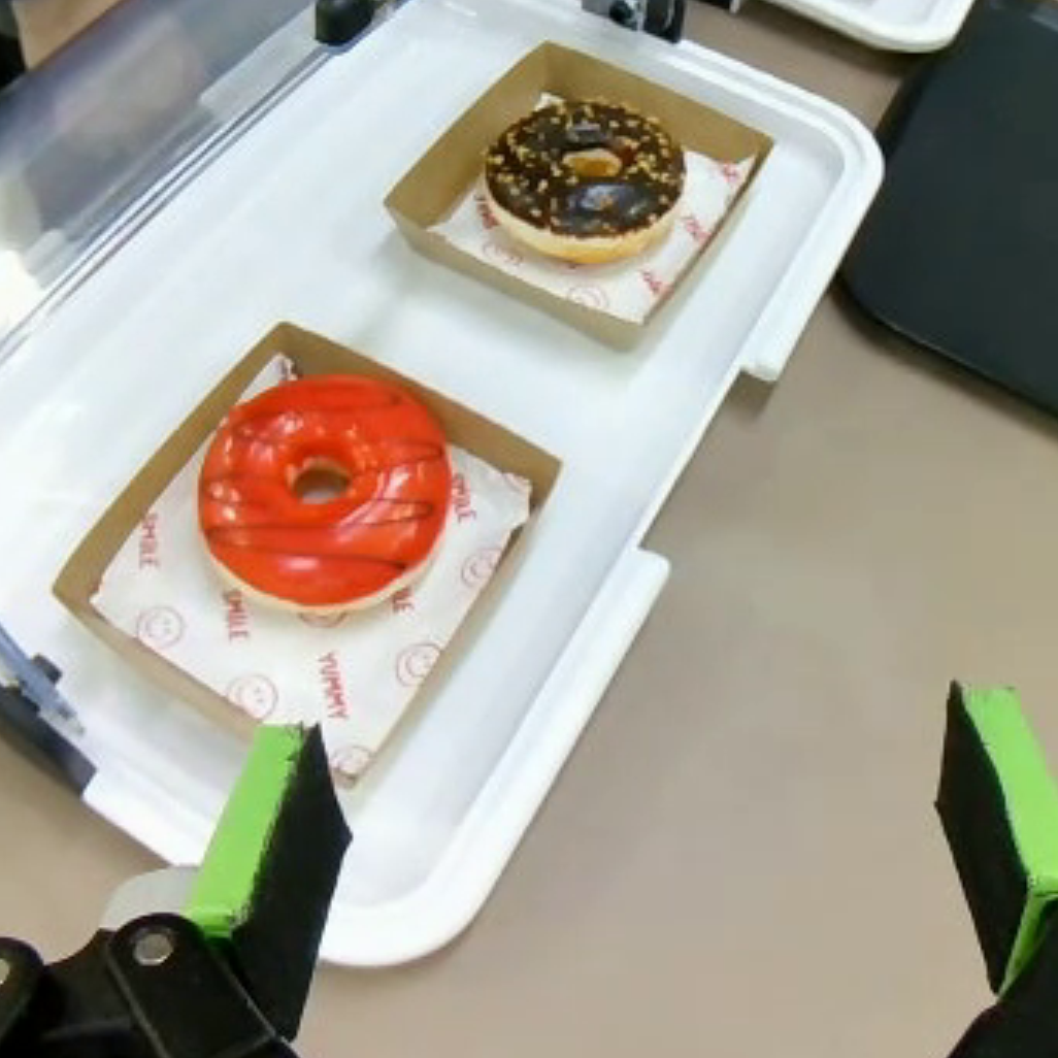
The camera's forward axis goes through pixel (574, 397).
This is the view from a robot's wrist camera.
(1) What translation vector, in cm, points from the camera to the donut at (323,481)? Axes: x forward, y right, z up.
Solution: (40.0, -9.1, -3.0)
